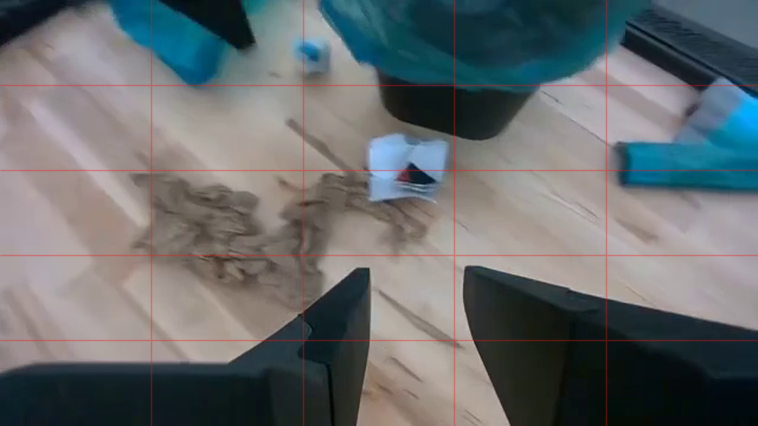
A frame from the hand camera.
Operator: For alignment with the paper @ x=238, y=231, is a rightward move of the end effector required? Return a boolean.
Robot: False
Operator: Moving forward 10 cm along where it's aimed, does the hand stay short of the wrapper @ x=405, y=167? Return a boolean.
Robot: True
